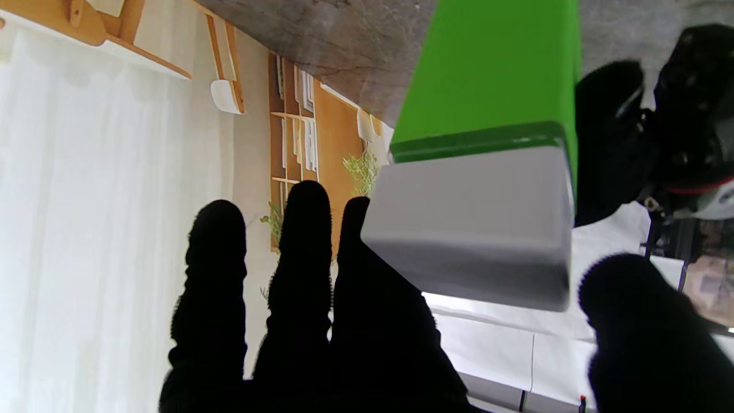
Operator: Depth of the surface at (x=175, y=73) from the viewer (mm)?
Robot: 391 mm
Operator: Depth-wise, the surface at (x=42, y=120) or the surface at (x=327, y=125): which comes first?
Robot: The surface at (x=42, y=120)
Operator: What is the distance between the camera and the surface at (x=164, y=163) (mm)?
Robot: 369 mm
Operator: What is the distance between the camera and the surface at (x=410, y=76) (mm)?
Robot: 552 mm
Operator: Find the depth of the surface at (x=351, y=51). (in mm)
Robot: 497 mm
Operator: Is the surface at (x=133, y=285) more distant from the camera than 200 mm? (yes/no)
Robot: Yes
